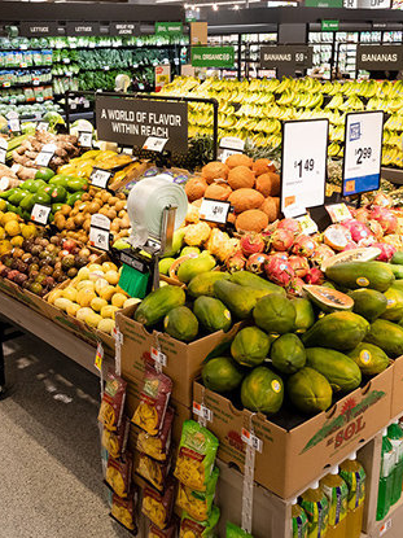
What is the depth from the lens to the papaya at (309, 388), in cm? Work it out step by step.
Edges: (286, 390), (332, 390)
Actual size parallel to the image plane ~ 13.4 cm
Size in pixels = 332 - 286 = 46 px
Focal length ~ 640 px
Distance = focal length * actual size / size in pixels = 640 * 13.4 / 46 = 186.4 cm
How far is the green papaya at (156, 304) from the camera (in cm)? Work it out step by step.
Edges: (137, 321), (182, 288)
Actual size parallel to the image plane ~ 18.9 cm
Size in pixels = sqrt((182 - 137)**2 + (321 - 288)**2) = 56 px
Distance = focal length * actual size / size in pixels = 640 * 18.9 / 56 = 216.0 cm
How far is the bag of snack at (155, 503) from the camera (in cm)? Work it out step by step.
Edges: (166, 487), (166, 528)
Actual size parallel to the image plane ~ 14.2 cm
Size in pixels = 528 - 487 = 41 px
Distance = focal length * actual size / size in pixels = 640 * 14.2 / 41 = 221.7 cm
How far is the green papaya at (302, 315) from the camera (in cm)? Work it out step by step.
Edges: (301, 297), (304, 332)
Actual size parallel to the image plane ~ 11.1 cm
Size in pixels = sqrt((304 - 301)**2 + (332 - 297)**2) = 35 px
Distance = focal length * actual size / size in pixels = 640 * 11.1 / 35 = 203.0 cm
